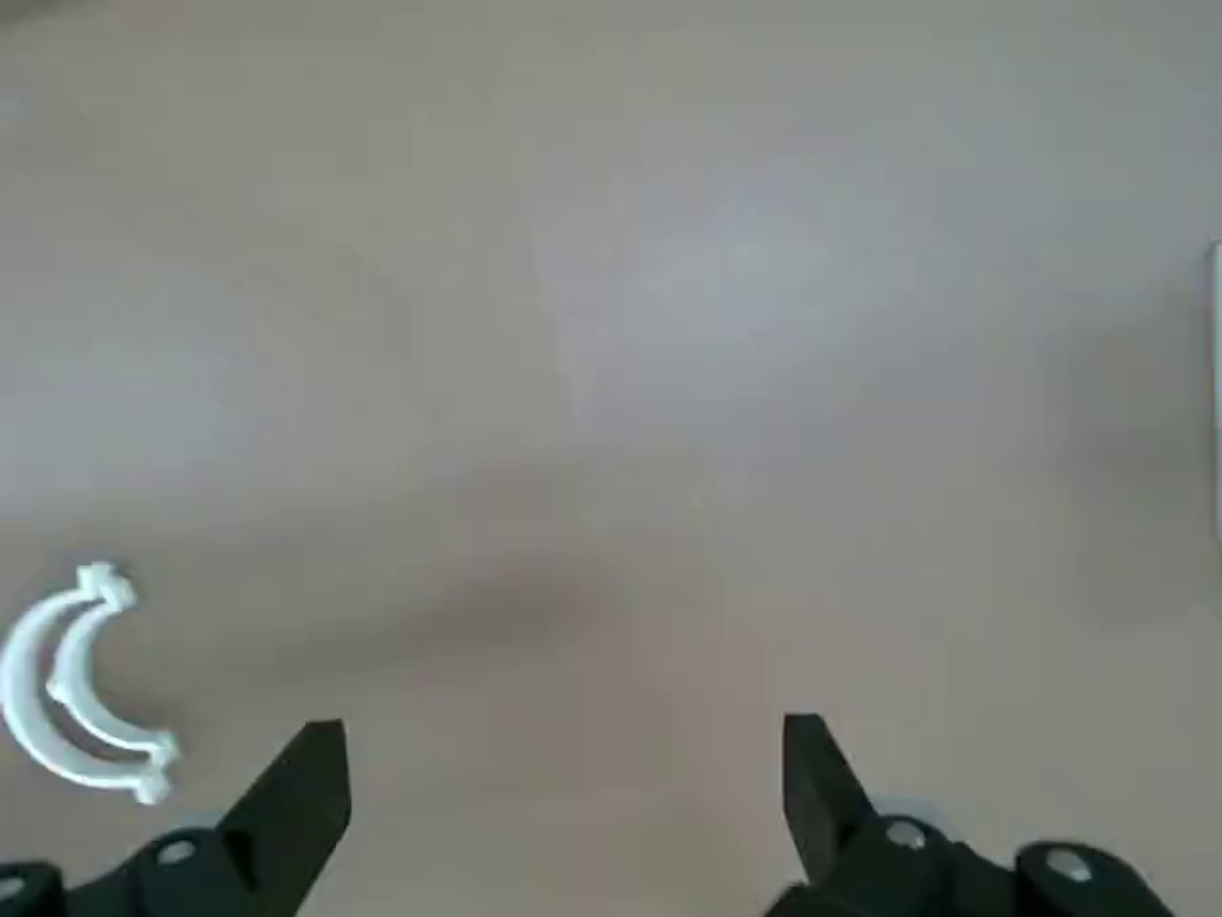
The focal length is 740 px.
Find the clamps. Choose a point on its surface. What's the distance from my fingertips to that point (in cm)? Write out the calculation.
Where the fingertips would meet: pixel (573, 721), depth ≈ 15.6 cm
Clamps: pixel (67, 690), depth ≈ 58.7 cm
Forward = object depth - fingertip depth = 58.7 - 15.6 = 43.1 cm
Right of the fingertips ≈ -42.9 cm
Down from the fingertips ≈ 12.9 cm
Straight-line distance = √(forward² + right² + down²) = √(43.1² + (-42.9)² + 12.9²) = 62.2 cm
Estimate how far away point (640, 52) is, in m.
0.550
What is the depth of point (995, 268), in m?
0.562
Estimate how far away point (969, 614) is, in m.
0.588
